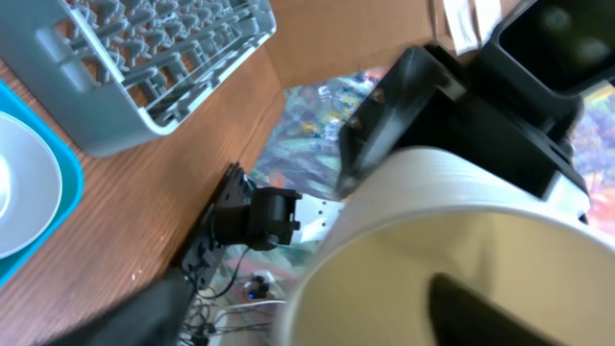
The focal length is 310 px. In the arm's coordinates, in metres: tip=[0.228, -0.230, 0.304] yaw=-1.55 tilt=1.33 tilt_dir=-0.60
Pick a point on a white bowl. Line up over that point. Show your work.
White bowl: at (31, 178)
Where the gripper would land: left of the image
Gap right in the image ≈ 0.044 m
Gap up in the image ≈ 0.107 m
Image right, in the arm's axes = (cos(yaw), sin(yaw)) = (cos(-1.55), sin(-1.55)) = (0.021, -1.000)
Image up, in the arm's axes = (-sin(yaw), cos(yaw)) = (1.000, 0.021)
Move = gap right × image right + gap up × image up = 0.044 × (0.021, -1.000) + 0.107 × (1.000, 0.021) = (0.108, -0.042) m
New position = tip + move = (0.228, -0.230) + (0.108, -0.042) = (0.336, -0.272) m
Distance to move = √(0.108² + (-0.042)²) = 0.116 m
Lined up already (within 0.02 m)? 0.116 ≥ 0.02, so no
